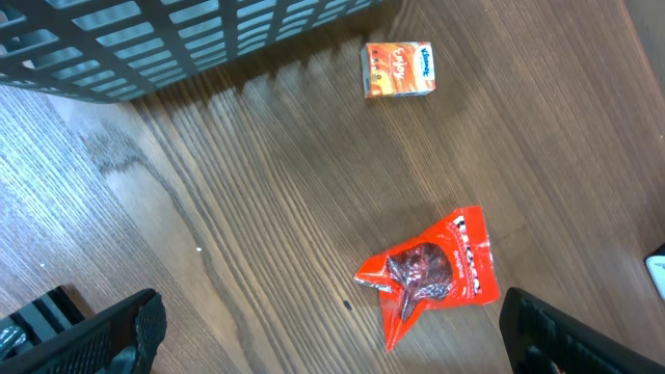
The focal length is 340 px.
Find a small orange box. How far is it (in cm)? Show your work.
Position in the image: (398, 62)
Endpoints: (362, 70), (433, 67)
Apparent span = sqrt((433 - 362)^2 + (70 - 67)^2) = 71 px
Physical span: about 7.6 cm
Distance = focal length * physical span / apparent span = 340 * 7.6 / 71 = 36.4 cm
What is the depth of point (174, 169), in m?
0.327
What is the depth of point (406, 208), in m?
0.381
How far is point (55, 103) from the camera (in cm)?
30.3
